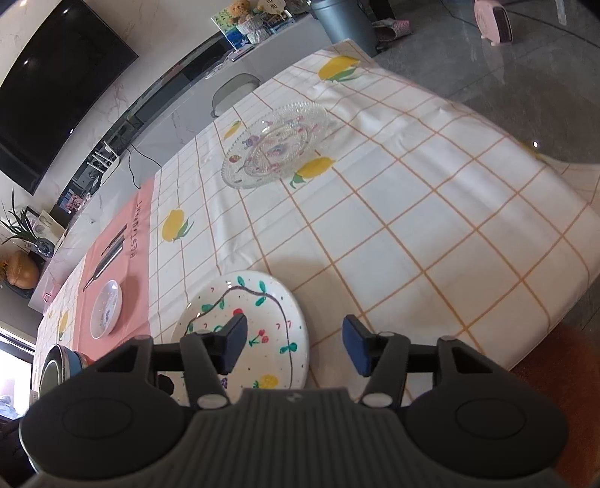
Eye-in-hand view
Prompt: In terms of distance from the camera, by what margin does the spot at column 406, row 251 exceed the spot at column 434, row 294? Use a full sentence.
Response: Subtracting the depth of the spot at column 434, row 294 from that of the spot at column 406, row 251 gives 24 mm.

Prompt: Out of the spot at column 429, row 84 and the spot at column 251, row 300, which is closer in? Use a full sentence.
Response: Between the spot at column 429, row 84 and the spot at column 251, row 300, the one that comes first in depth is the spot at column 251, row 300.

Prompt: Can you estimate how far the spot at column 427, row 113 is from the spot at column 434, row 294? Use a full sentence.
Response: Going straight from the spot at column 434, row 294 to the spot at column 427, row 113 covers 180 mm.

